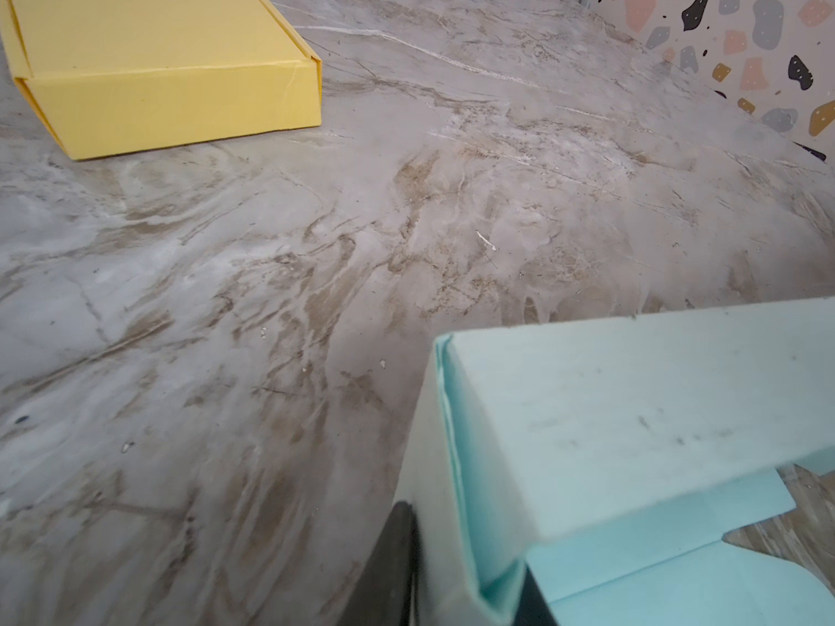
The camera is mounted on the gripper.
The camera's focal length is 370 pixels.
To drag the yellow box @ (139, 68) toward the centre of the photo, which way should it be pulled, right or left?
right
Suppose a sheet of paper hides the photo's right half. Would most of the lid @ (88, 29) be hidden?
no
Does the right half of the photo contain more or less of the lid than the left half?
less
